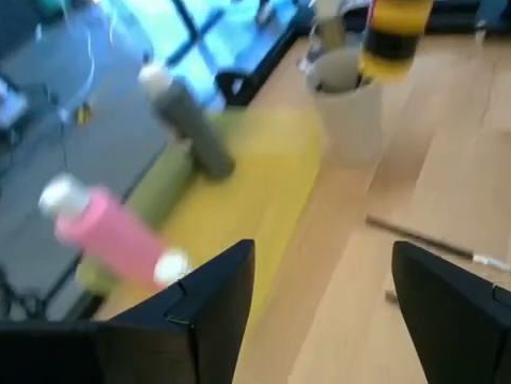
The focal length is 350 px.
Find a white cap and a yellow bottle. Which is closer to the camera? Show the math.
White cap: pixel (65, 196), depth ≈ 27.0 cm
Yellow bottle: pixel (398, 15), depth ≈ 18.2 cm
Compare the depths: 18.2 < 27.0
Closer to the camera: yellow bottle
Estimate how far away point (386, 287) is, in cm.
31.7
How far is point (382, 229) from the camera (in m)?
0.35
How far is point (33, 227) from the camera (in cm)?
195.2
